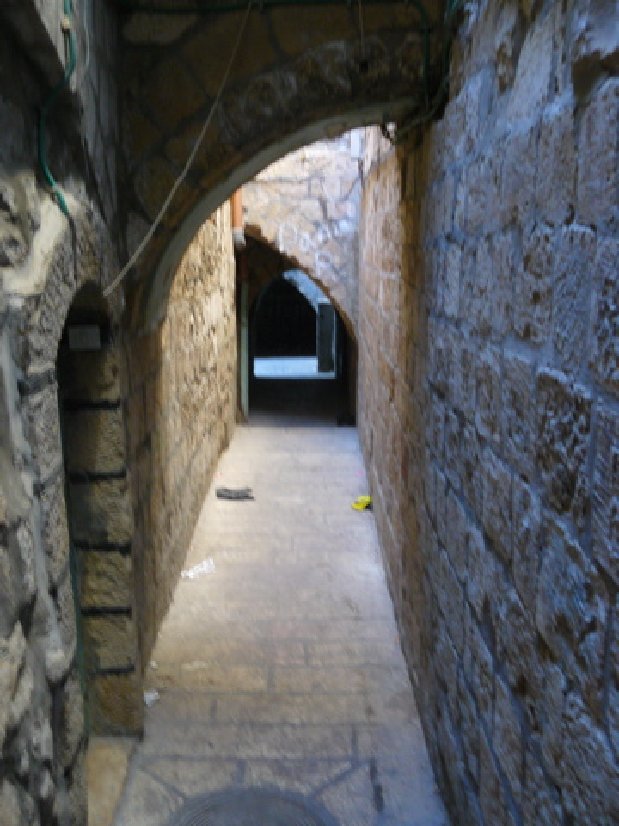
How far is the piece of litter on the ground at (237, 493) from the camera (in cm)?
525.4
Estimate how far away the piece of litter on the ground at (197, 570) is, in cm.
405.1
